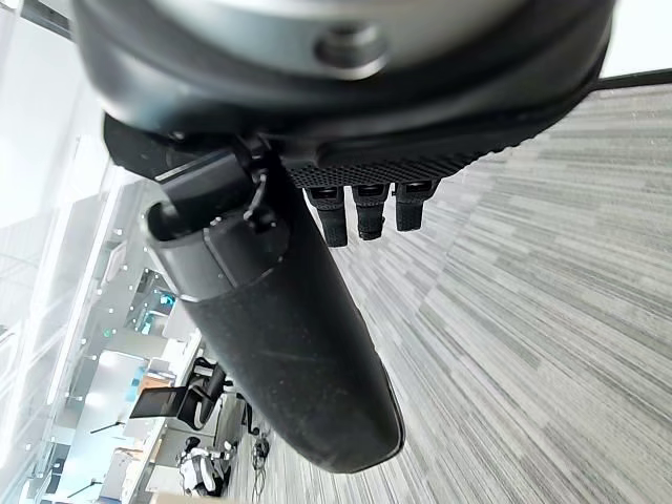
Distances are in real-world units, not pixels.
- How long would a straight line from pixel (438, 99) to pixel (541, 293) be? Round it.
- 97 cm
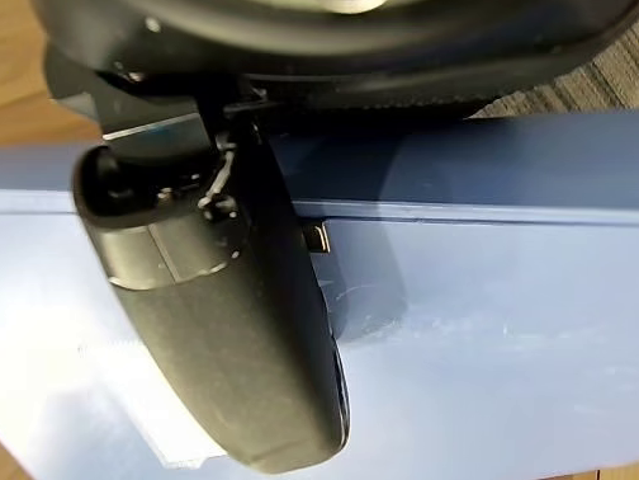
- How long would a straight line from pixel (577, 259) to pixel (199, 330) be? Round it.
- 9 cm
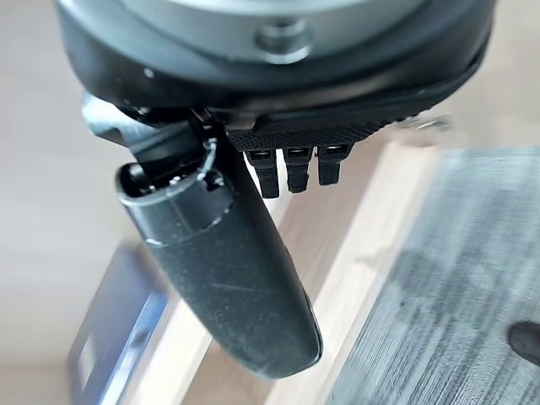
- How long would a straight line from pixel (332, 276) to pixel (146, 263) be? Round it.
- 43 cm
